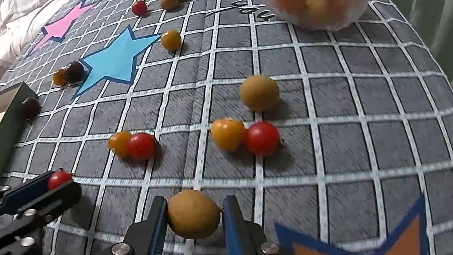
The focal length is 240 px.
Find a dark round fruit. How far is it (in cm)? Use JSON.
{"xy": [75, 71], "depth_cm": 26.0}
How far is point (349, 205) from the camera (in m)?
0.12
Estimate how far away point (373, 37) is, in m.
0.17
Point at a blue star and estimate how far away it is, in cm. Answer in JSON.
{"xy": [114, 64], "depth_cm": 25.8}
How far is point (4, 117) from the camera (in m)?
0.24
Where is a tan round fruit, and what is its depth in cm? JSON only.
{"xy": [194, 216], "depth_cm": 10.4}
